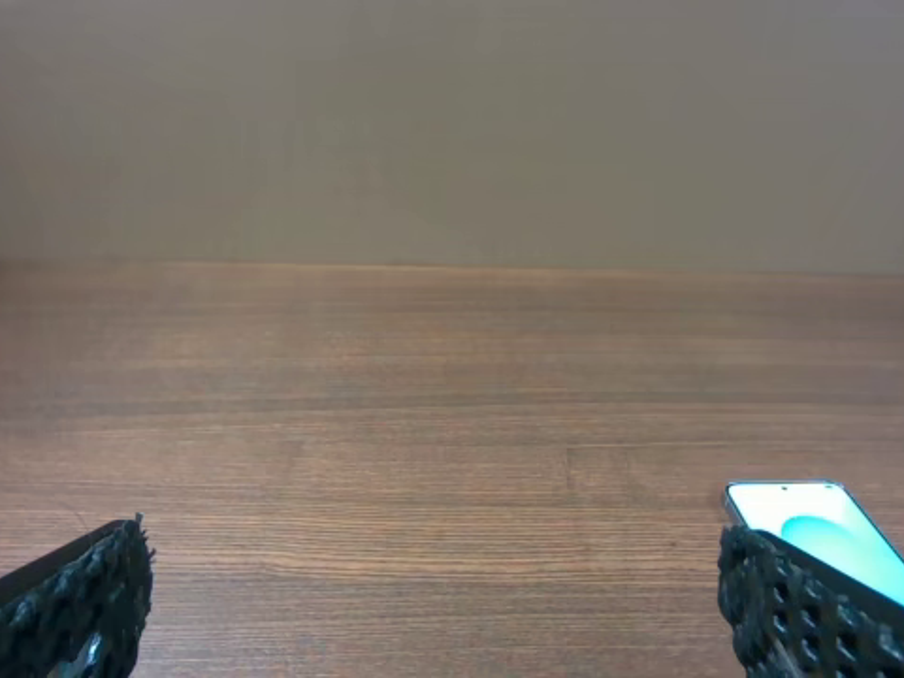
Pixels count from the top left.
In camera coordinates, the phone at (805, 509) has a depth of 13.1 inches.
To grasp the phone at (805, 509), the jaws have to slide right.
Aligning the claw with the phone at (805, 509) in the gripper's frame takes 7.7 inches right and 6.2 inches down.
